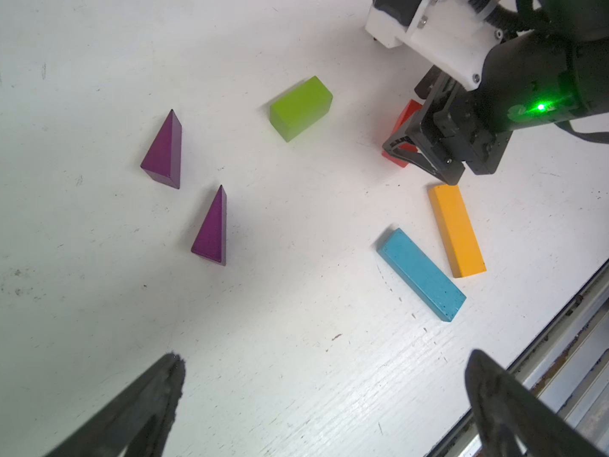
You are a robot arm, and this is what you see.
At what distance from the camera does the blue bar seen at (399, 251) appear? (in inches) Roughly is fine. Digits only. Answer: 11
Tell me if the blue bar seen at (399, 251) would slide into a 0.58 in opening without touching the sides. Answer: No
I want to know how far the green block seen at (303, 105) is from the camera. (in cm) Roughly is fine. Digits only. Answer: 29
